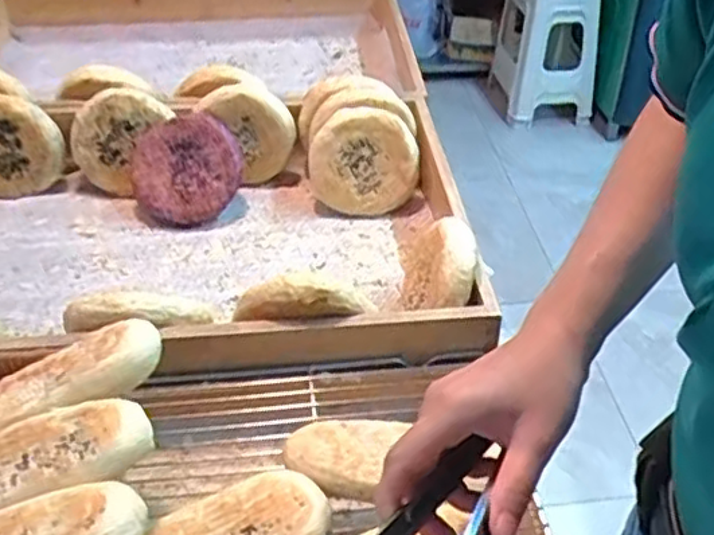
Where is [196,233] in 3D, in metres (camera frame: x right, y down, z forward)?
(-0.174, -0.037, 0.864)

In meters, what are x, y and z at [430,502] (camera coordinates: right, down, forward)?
(0.041, 0.129, 0.428)

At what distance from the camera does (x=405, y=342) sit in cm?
64.8

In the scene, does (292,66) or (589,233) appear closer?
(589,233)

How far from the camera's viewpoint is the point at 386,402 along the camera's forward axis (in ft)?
2.01

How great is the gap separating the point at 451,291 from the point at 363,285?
15.3cm

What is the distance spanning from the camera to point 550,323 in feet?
1.45

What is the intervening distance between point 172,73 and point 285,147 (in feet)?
1.30

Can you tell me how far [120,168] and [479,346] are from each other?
19.60 inches

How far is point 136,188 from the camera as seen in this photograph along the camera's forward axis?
0.91m

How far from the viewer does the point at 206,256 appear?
2.722 ft

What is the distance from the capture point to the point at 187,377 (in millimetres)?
632

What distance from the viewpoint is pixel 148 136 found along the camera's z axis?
2.924 feet

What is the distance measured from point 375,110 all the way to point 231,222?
0.20 meters

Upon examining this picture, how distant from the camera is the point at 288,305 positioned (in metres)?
0.63

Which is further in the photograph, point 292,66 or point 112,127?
point 292,66

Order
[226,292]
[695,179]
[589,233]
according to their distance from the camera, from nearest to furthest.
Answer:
1. [695,179]
2. [589,233]
3. [226,292]

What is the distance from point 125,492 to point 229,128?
0.51m

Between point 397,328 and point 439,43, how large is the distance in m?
2.31

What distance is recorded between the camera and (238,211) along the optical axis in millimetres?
889

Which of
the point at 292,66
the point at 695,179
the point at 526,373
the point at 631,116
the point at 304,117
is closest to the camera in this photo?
the point at 695,179

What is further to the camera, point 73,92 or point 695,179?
point 73,92

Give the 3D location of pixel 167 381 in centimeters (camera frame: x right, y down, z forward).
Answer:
(-14.9, 9.0, 62.8)
